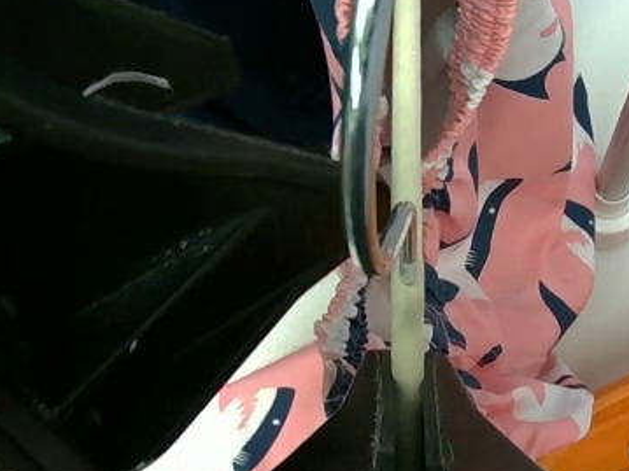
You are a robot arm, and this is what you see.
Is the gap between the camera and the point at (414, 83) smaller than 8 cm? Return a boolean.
false

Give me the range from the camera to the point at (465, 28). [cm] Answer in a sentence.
The point at (465, 28) appears at a camera distance of 18.6 cm.

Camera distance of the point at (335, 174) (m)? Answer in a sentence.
The point at (335, 174) lies at roughly 0.131 m from the camera.

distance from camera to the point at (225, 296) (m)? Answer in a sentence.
The distance between the lens and the point at (225, 296) is 0.131 m.

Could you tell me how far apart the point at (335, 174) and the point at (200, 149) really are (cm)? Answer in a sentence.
The direct distance between the point at (335, 174) and the point at (200, 149) works out to 3.2 cm.

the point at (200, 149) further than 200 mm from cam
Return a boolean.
false

